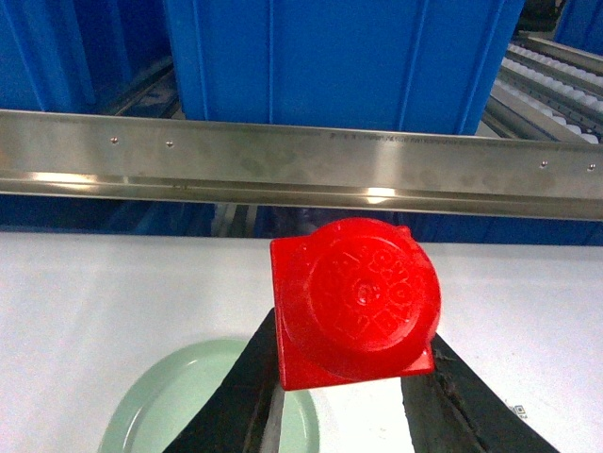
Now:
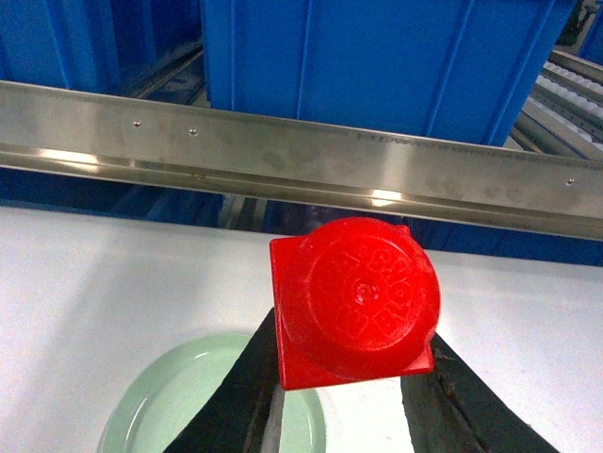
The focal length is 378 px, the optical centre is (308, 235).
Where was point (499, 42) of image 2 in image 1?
[459, 34]
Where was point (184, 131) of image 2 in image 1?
[161, 144]
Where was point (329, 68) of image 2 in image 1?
[296, 72]
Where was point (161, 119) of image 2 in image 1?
[137, 134]
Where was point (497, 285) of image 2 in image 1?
[484, 272]
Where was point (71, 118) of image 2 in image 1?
[49, 139]
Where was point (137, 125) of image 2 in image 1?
[114, 141]
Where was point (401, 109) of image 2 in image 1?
[371, 106]
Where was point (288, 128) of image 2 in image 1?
[262, 133]
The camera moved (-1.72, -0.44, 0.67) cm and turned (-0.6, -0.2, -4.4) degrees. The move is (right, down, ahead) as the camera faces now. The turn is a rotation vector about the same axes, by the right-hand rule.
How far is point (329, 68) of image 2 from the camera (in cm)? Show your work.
In image 1: (296, 72)
Lens distortion: small
Without the rotation = (296, 72) rotated by (0.6, 0.2, 4.4) degrees = (310, 67)
Parallax in x = 310 − 329 = -19 px
Pixels from centre = 310 − 308 = 2 px
Depth = (focal length × move right − pixels from centre × move ahead) ÷ parallax = (378 × (-1.72) − 2 × 0.67) ÷ (-19) = (-650.16 − 1.34) ÷ (-19) = -651.5 ÷ (-19) = 34.3 cm
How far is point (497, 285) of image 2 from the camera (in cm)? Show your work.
In image 1: (484, 272)
Lens distortion: small
Without the rotation = (484, 272) rotated by (0.6, 0.2, 4.4) degrees = (482, 282)
Parallax in x = 482 − 497 = -15 px
Pixels from centre = 482 − 308 = 174 px
Depth = (focal length × move right − pixels from centre × move ahead) ÷ parallax = (378 × (-1.72) − 174 × 0.67) ÷ (-15) = (-650.16 − 116.58) ÷ (-15) = -766.74 ÷ (-15) = 51.1 cm
